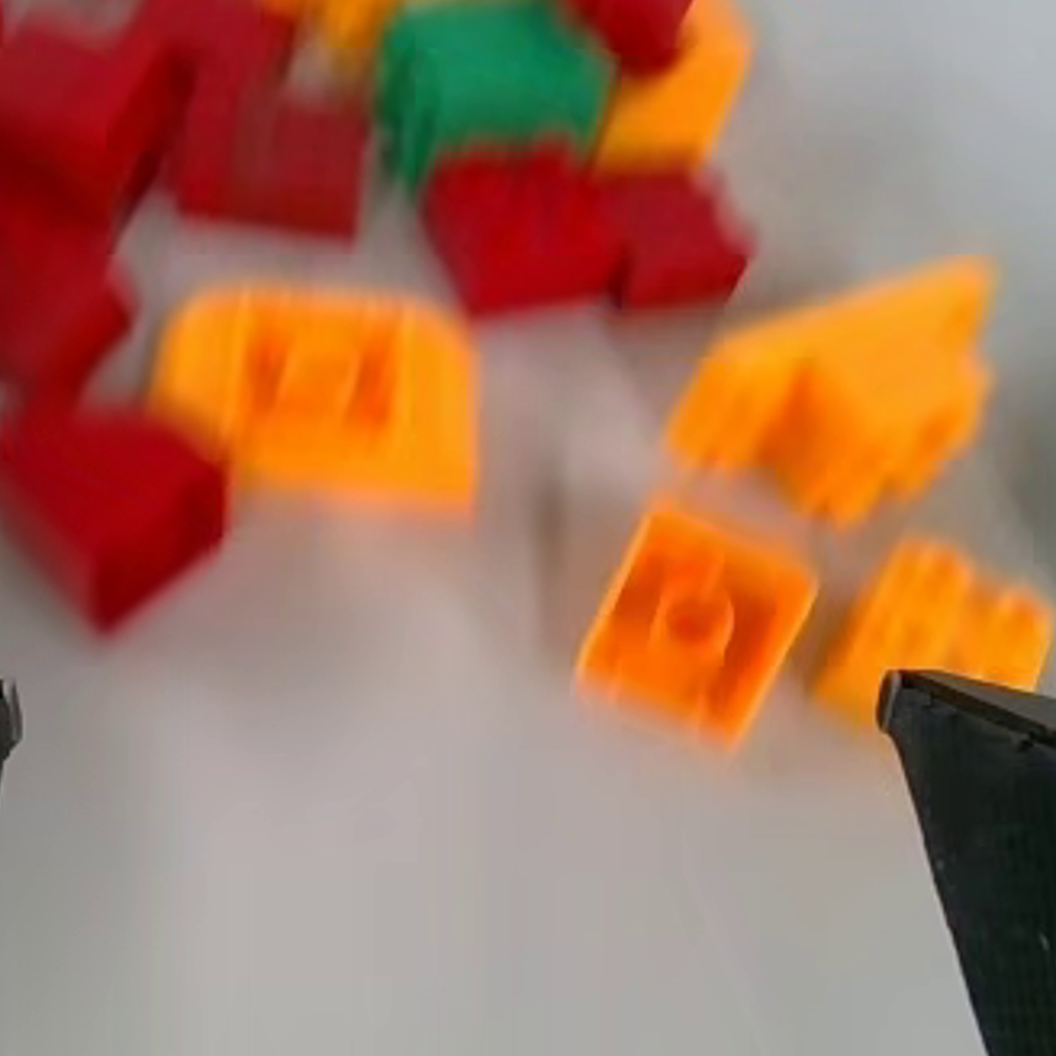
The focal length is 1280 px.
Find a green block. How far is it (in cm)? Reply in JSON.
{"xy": [490, 66], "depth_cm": 23.4}
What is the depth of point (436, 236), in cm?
24.0
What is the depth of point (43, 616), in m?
0.201
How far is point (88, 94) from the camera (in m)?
0.218
